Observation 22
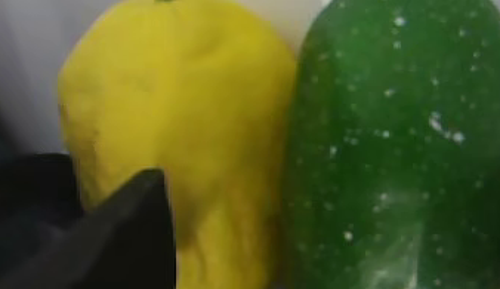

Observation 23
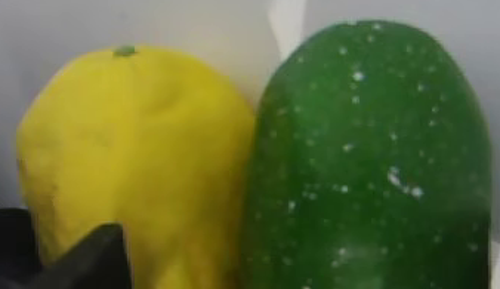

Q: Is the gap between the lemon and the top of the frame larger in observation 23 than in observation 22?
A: yes
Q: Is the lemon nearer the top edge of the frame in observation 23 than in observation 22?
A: no
